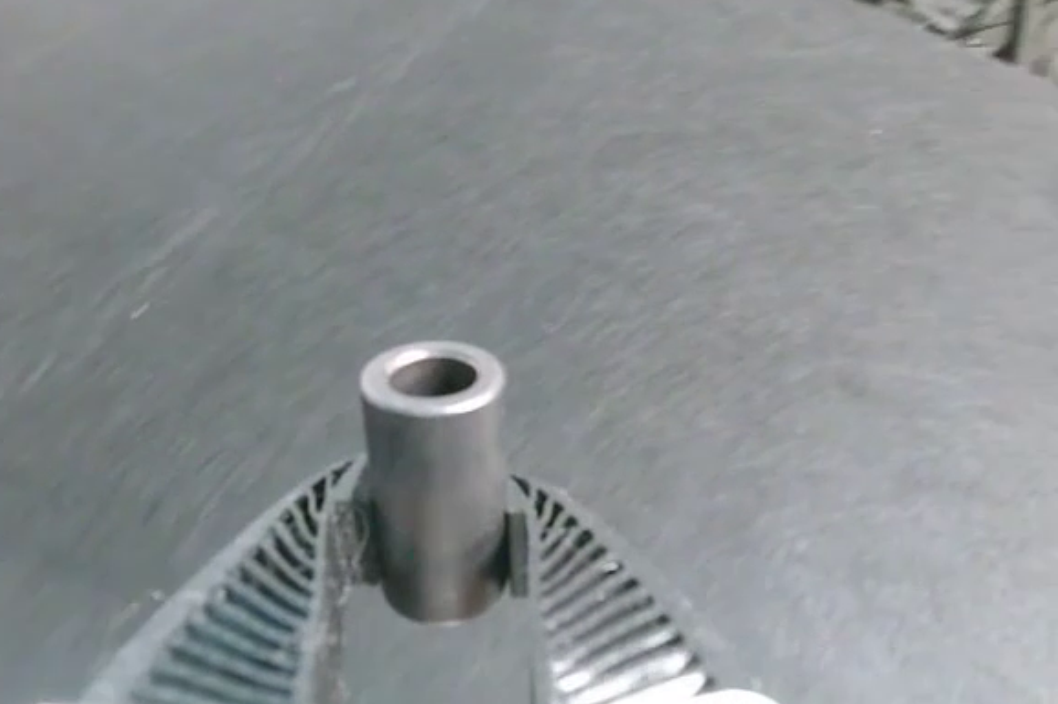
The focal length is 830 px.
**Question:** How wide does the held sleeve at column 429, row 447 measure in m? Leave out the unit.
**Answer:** 0.02

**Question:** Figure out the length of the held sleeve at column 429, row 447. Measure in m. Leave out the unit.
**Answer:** 0.04

